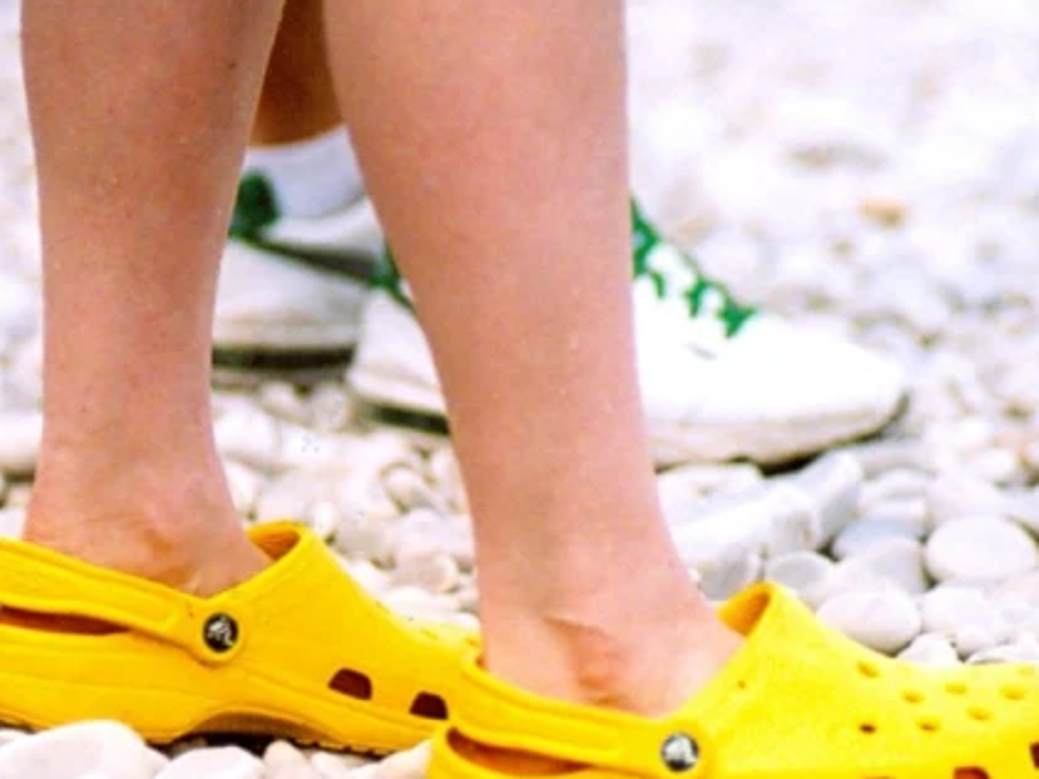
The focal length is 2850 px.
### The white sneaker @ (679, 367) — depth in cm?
144.0 cm

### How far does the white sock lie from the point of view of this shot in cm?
153.8 cm

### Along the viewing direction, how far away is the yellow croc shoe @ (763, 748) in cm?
97.5 cm

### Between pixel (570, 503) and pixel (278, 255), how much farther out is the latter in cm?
61.4 cm

